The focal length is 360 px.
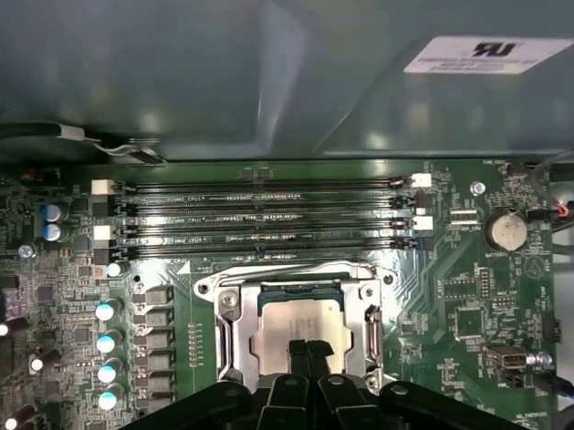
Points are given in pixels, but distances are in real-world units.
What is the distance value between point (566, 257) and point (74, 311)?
0.903 ft

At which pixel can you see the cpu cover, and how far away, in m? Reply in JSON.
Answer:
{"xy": [372, 332], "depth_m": 0.180}

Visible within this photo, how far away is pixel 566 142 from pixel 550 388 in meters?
0.13

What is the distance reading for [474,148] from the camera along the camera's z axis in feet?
0.60

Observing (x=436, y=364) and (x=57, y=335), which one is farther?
(x=436, y=364)

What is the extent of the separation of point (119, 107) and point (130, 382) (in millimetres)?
132

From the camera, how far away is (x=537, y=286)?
19.8 cm

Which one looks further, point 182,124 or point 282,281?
point 282,281

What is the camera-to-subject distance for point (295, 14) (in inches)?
2.46

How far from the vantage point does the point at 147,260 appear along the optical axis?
17.5 centimetres

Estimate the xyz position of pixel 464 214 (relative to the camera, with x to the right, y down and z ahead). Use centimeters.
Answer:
(9.5, 0.0, 19.4)

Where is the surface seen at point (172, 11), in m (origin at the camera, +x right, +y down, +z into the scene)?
(-0.021, -0.037, 0.066)

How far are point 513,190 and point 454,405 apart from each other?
142 millimetres

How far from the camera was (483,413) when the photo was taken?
9.3 centimetres

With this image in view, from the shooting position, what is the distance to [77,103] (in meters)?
0.11

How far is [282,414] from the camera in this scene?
0.09 meters

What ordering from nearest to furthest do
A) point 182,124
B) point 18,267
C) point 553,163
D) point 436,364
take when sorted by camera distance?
point 182,124, point 18,267, point 436,364, point 553,163

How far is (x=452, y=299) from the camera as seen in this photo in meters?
0.19
